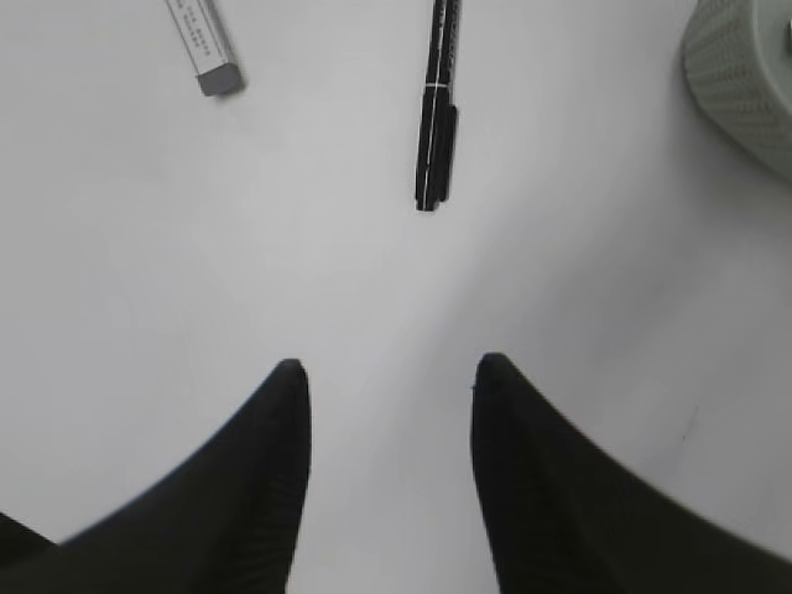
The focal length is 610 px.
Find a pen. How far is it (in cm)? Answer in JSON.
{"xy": [436, 118], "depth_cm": 23.7}
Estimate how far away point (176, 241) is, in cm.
26.3
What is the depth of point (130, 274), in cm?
26.8
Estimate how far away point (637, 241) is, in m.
0.243
